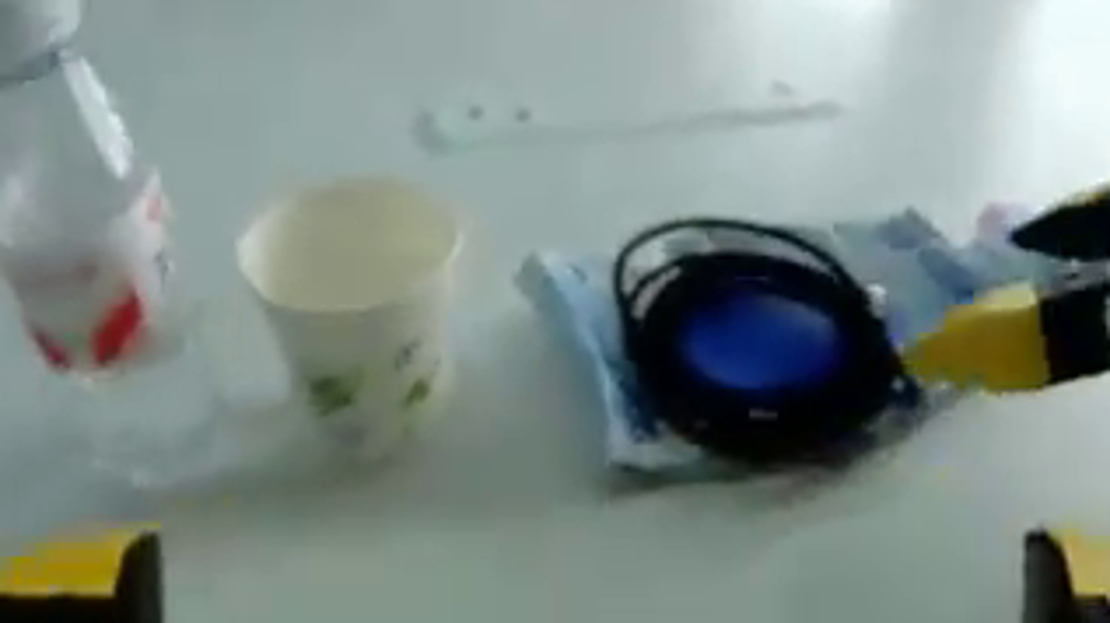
### If the aim is to nudge the bottle at (75, 204) so it ends up further from the blue disc, should the gripper contact the bottle at (75, 204) on its right or left side from the camera's perspective?
Right.

### If the blue disc tows the bottle at (75, 204) behind it, which way is the pair heading in the image, right or left?
Right.

### If I flick the paper cup sideways toward whichever left-or-right border of the image is farthest, does it go left or right?
Right.

### For a narrow frame that holds only half the photo, left or right, which half should go in so the paper cup is included?
Left.

### Sweeping a ruler's edge top-to-bottom across the picture, which object does it meet first, the blue disc or the bottle at (75, 204)?
The bottle.

### If a gradient fades the image to black at its top edge, which of the blue disc or the bottle at (75, 204) would be dimmed more?
The bottle.

